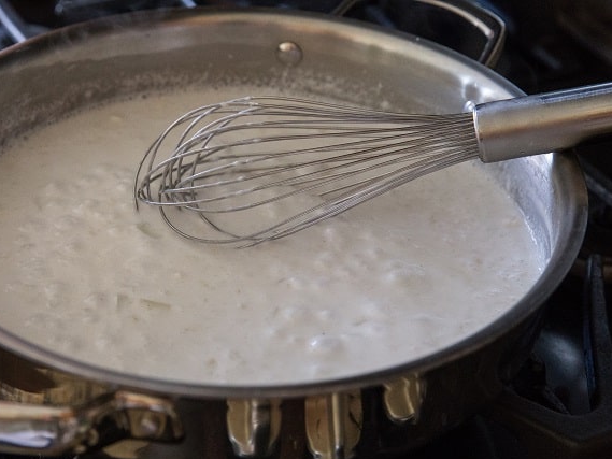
Question: i need the depth for the surface at (108, 302)
Answer: approx. 502 mm

Question: What's the camera depth reading for the pan interior?
Answer: approx. 614 mm

Question: Next, the distance between the pan interior seen at (126, 91) and the surface at (73, 399).
Answer: approx. 230 mm

Question: please estimate depth for the whisk wire loop
Answer: approx. 581 mm

Question: Range to the surface at (209, 36)?
Answer: approx. 595 mm

